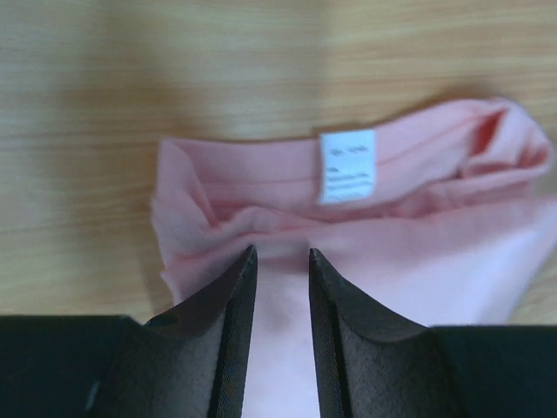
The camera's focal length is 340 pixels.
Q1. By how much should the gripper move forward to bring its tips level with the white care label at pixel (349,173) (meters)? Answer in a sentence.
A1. To be level with the white care label at pixel (349,173), the gripper must still advance 0.034 m.

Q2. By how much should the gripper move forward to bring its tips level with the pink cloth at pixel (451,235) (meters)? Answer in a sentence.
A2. To be level with the pink cloth at pixel (451,235), the gripper must still advance 0.028 m.

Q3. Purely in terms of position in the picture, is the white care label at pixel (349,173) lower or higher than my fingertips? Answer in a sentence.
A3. In the picture, the white care label at pixel (349,173) appears higher than the fingertips.

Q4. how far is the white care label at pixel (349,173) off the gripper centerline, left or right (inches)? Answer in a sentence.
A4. Lining my fingers up with the white care label at pixel (349,173) takes a sideways move of 1.2 in to the right.

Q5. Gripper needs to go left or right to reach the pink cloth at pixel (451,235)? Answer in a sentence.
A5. The lateral correction needed for the pink cloth at pixel (451,235) is to the right.

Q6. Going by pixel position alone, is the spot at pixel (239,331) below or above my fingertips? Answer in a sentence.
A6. The spot at pixel (239,331) appears below the fingertips in the photo.

